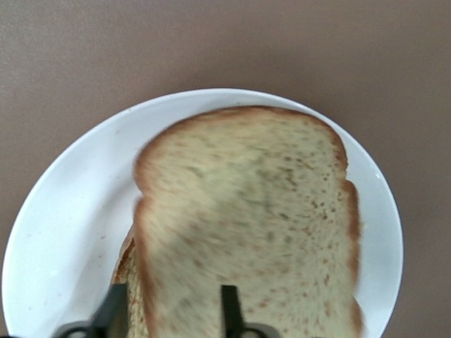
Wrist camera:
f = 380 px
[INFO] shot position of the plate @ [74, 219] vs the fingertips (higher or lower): higher
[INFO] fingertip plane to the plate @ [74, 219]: 39 millimeters
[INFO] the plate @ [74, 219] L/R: left
